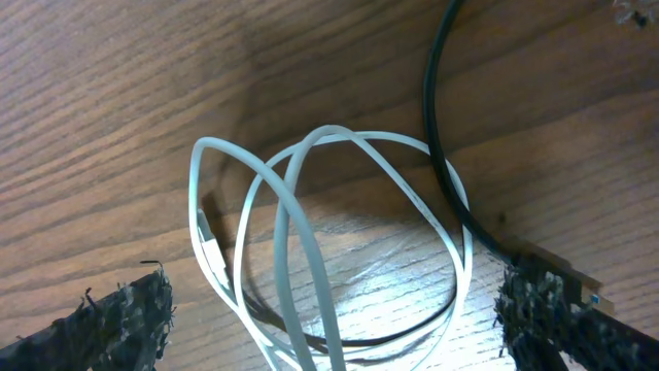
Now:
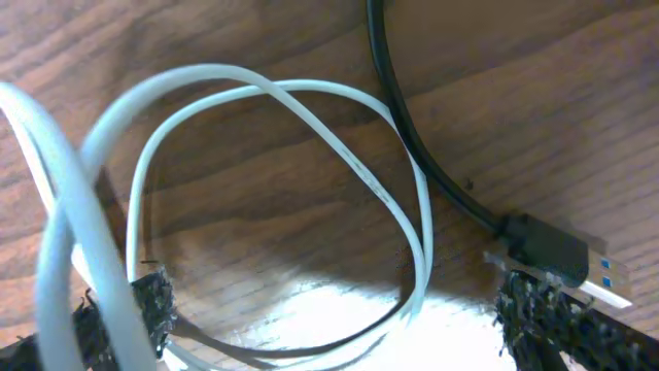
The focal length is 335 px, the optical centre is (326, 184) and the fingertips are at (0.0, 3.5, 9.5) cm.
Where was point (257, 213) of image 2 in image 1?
[334, 229]
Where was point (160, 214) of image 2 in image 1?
[258, 225]
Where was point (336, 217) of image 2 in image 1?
[394, 236]
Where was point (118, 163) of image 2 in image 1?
[231, 184]
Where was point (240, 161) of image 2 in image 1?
[324, 189]
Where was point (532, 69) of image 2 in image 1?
[554, 132]
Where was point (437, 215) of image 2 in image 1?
[474, 241]
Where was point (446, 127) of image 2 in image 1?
[485, 172]
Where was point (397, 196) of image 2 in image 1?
[444, 223]
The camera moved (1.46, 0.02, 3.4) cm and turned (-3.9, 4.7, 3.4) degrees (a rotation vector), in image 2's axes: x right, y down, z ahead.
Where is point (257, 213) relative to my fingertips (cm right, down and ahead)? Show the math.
In image 1: (334, 229)
Lens distortion: small
Without the rotation = (334, 229) rotated by (3.9, -4.7, -3.4) degrees = (309, 206)
Shift in x = 309 − 257 = 52 px
Pixels from centre = 309 − 326 = -17 px
Depth = (focal length × move right − pixels from centre × move ahead) / shift = (335 × 1.46 − (-17) × 3.4) / 52 = (489.1 − (-57.8)) / 52 = 546.9 / 52 = 10.5 cm
Right of the camera = (x − centre x) × depth / focal length = (257 − 326) × 10.5 / 335 = -2.2 cm
Down from the camera = (y − centre y) × depth / focal length = (213 − 184) × 10.5 / 335 = 0.9 cm
From the fingertips = (right, down, depth) − fingertips = (-2.2, 0.9, 10.5) − (0.0, 3.5, 9.5) = (-2.2, -2.6, 1.0) cm
Between the fingers? no
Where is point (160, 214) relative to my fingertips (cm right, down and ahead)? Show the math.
In image 1: (258, 225)
Lens distortion: small
Without the rotation = (258, 225) rotated by (3.9, -4.7, -3.4) degrees = (231, 207)
Shift in x = 231 − 160 = 71 px
Pixels from centre = 231 − 326 = -95 px
Depth = (focal length × move right − pixels from centre × move ahead) / shift = (335 × 1.46 − (-95) × 3.4) / 71 = (489.1 − (-323)) / 71 = 812.1 / 71 = 11.4 cm
Right of the camera = (x − centre x) × depth / focal length = (160 − 326) × 11.4 / 335 = -5.6 cm
Down from the camera = (y − centre y) × depth / focal length = (214 − 184) × 11.4 / 335 = 1.0 cm
From the fingertips = (right, down, depth) − fingertips = (-5.6, 1.0, 11.4) − (0.0, 3.5, 9.5) = (-5.6, -2.5, 1.9) cm
Between the fingers? no
